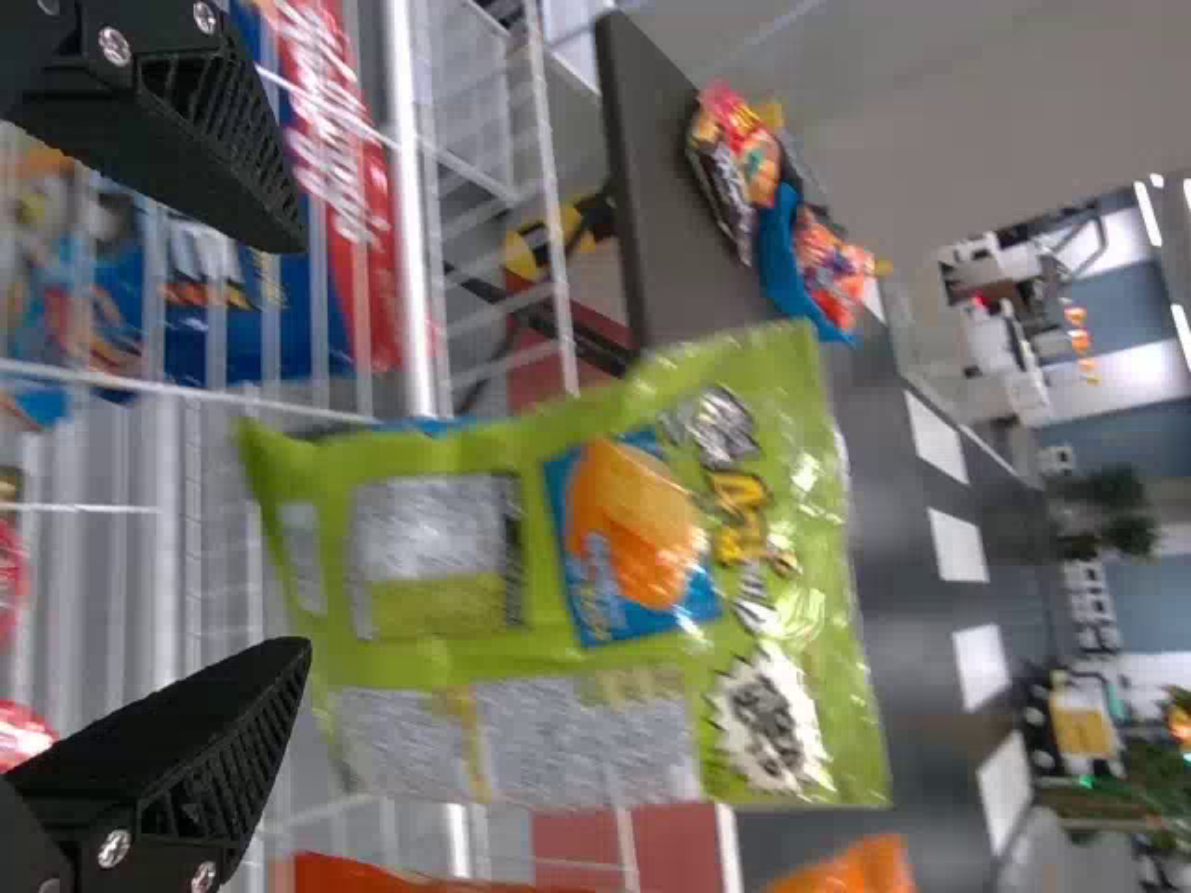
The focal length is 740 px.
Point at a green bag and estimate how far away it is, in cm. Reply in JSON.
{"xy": [559, 614], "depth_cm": 24.1}
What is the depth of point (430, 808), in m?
0.328
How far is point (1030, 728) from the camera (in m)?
6.142
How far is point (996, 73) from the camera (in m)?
1.353
